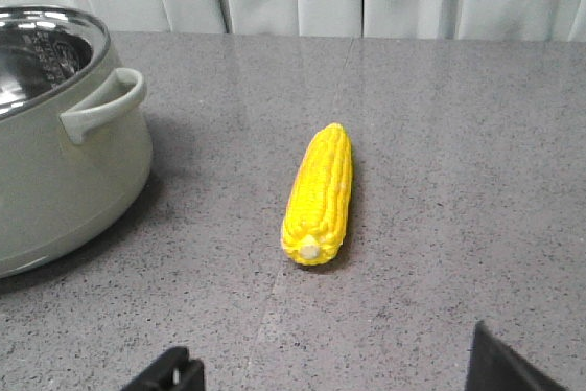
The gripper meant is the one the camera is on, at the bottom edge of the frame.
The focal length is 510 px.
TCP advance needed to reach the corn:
26.6 cm.
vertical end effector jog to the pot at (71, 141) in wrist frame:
Up: 0.7 cm.
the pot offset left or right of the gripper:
Left: 18.0 cm.
